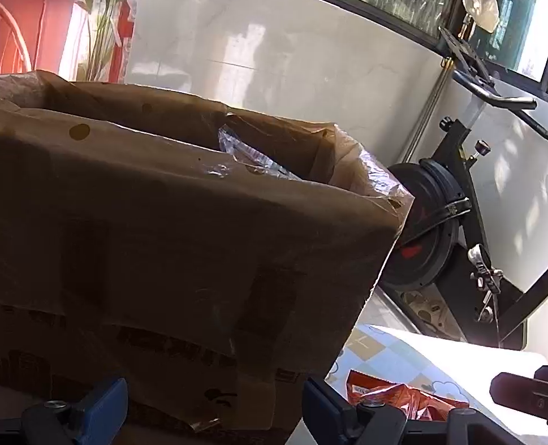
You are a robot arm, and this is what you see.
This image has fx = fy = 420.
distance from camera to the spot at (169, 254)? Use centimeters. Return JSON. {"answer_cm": 22.7}
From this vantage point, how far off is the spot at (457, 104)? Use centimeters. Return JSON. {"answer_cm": 162.4}
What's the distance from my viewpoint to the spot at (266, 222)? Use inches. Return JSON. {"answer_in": 8.7}
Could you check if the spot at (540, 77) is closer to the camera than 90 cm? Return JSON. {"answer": false}
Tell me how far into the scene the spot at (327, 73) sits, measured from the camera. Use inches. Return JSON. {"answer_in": 58.1}
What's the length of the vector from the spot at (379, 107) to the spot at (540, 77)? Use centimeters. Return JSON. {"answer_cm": 73.8}
